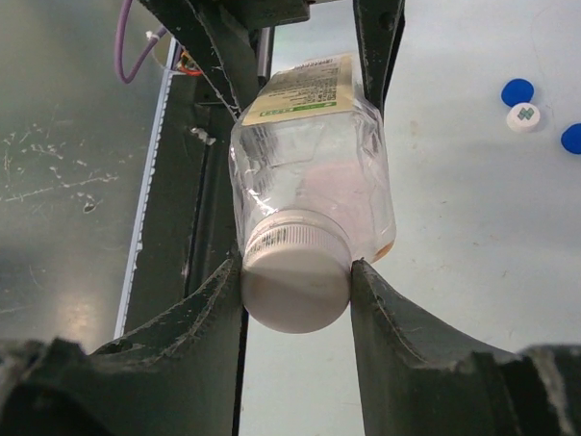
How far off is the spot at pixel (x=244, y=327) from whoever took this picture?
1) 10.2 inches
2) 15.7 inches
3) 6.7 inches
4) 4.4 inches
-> 2
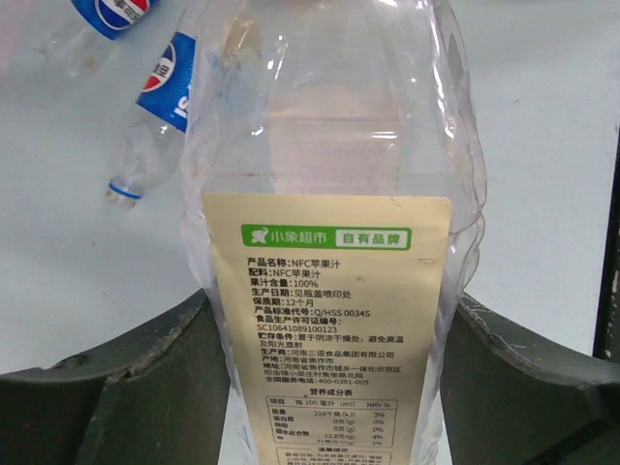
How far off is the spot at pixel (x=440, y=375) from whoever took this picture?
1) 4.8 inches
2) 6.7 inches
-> 1
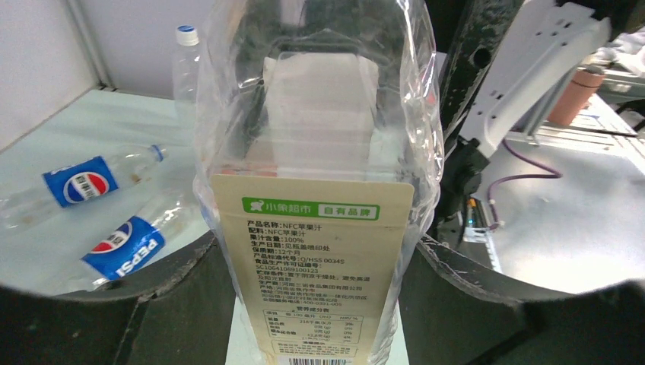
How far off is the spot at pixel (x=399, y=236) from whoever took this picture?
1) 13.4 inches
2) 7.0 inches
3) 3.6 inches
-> 3
